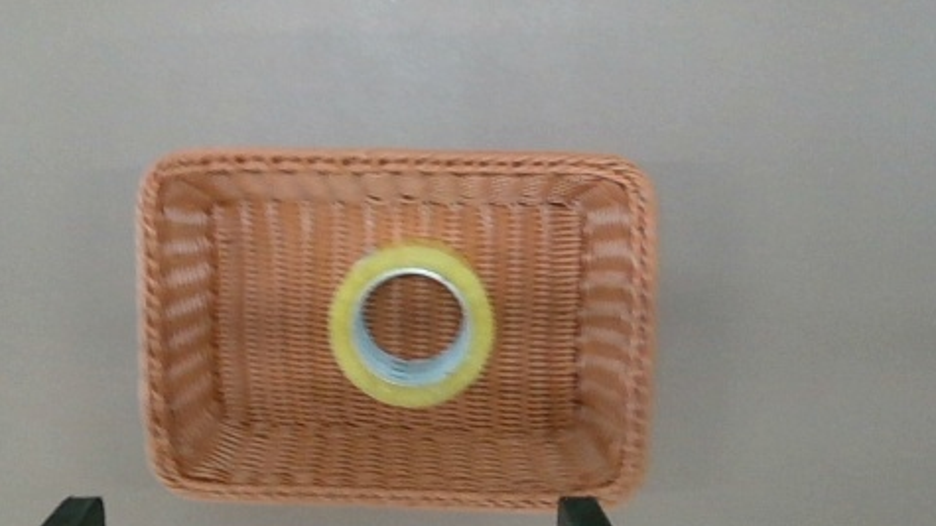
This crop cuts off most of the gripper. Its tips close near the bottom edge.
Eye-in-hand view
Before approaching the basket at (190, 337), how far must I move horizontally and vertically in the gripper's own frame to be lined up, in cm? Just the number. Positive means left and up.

+12.9, -5.3

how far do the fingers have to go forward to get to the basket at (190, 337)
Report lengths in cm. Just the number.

38.4

